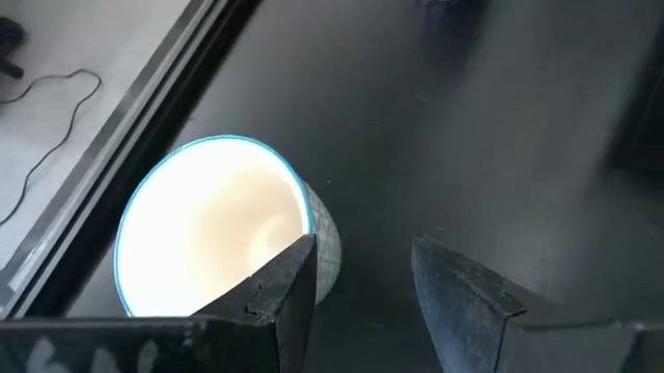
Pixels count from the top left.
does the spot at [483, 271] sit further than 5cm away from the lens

Yes

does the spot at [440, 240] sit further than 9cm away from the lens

Yes

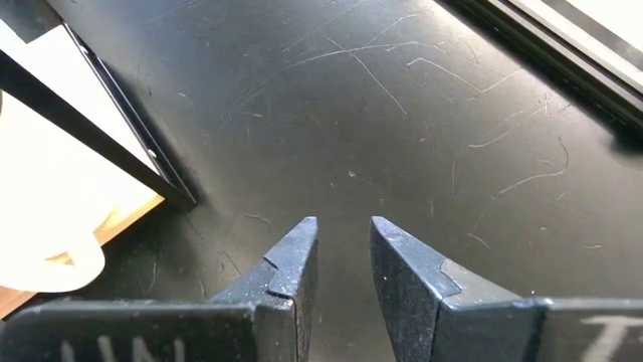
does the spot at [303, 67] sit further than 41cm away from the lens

No

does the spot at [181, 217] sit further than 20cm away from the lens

Yes

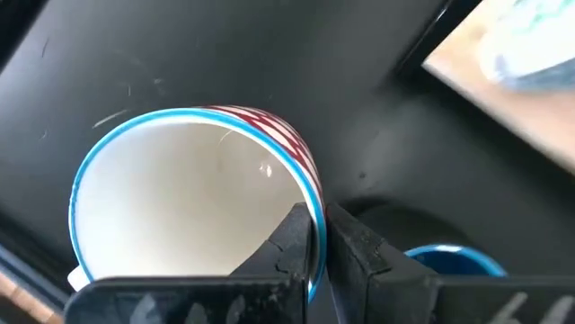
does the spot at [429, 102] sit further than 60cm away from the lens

No

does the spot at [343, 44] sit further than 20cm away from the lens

Yes

